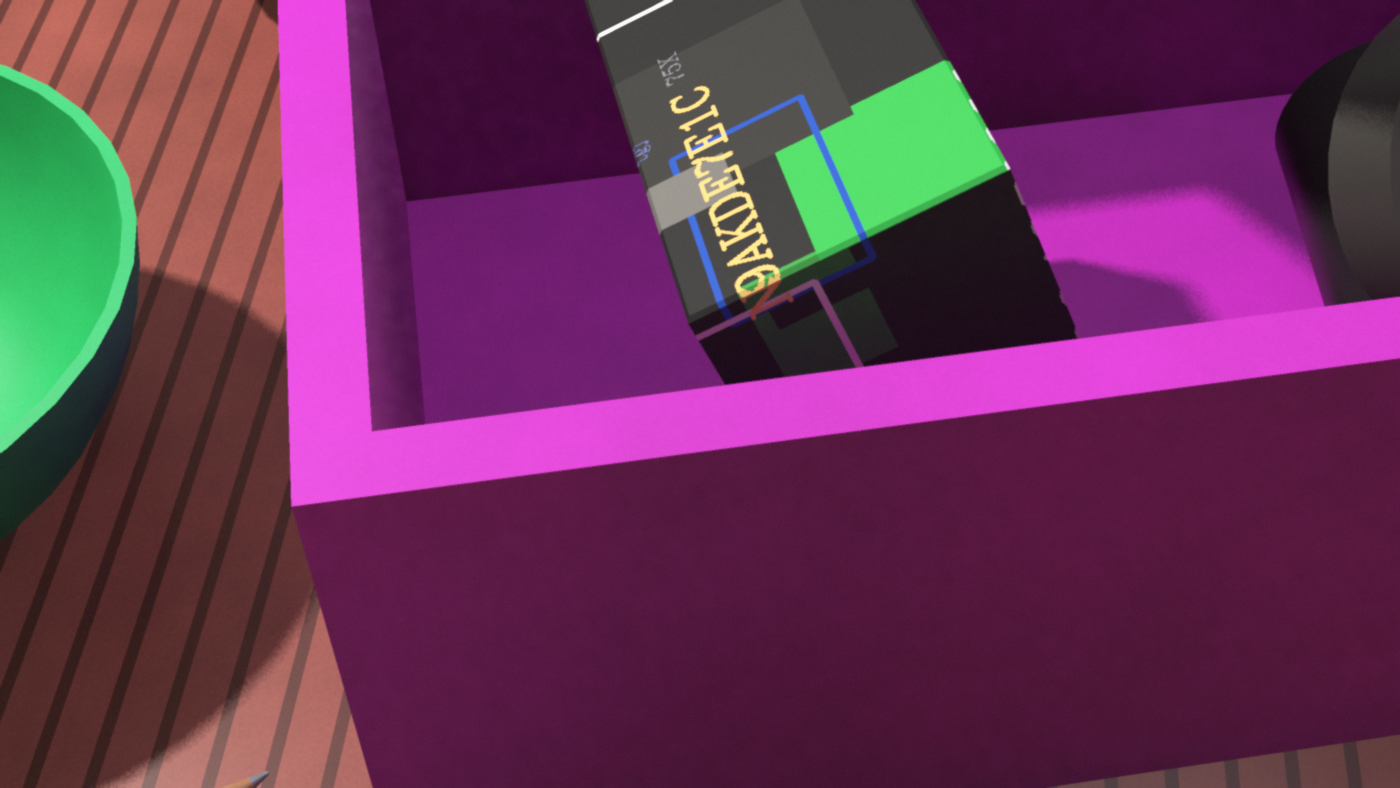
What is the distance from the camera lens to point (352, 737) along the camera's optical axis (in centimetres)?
40.9

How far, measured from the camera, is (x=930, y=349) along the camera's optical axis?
1.154 feet

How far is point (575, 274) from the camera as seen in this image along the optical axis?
1.607 feet

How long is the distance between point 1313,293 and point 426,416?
8.38 inches

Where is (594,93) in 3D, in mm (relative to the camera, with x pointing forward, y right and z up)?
(491, -26, 74)

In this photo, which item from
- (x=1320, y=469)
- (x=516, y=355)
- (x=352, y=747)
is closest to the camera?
(x=1320, y=469)

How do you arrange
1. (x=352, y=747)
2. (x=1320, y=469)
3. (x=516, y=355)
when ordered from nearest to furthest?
(x=1320, y=469) < (x=352, y=747) < (x=516, y=355)

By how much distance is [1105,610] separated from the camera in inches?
13.89

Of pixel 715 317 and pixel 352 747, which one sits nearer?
pixel 715 317

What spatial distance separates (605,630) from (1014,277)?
0.303 feet

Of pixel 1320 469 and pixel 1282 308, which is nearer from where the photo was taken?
pixel 1320 469

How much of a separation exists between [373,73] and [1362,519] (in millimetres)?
226

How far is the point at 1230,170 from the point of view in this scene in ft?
1.670

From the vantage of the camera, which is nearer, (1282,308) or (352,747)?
(352,747)

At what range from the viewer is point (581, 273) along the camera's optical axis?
490 mm

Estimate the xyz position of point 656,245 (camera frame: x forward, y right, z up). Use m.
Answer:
(0.496, -0.011, 0.037)

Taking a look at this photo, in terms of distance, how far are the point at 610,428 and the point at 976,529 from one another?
0.215ft

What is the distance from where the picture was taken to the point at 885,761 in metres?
0.381

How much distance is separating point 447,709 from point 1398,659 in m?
0.180

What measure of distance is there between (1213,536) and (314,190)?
6.45 inches

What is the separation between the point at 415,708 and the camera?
1.123 ft

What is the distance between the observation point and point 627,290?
1.594 ft

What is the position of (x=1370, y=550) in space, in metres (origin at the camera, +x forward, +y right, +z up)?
(0.351, 0.117, -0.027)
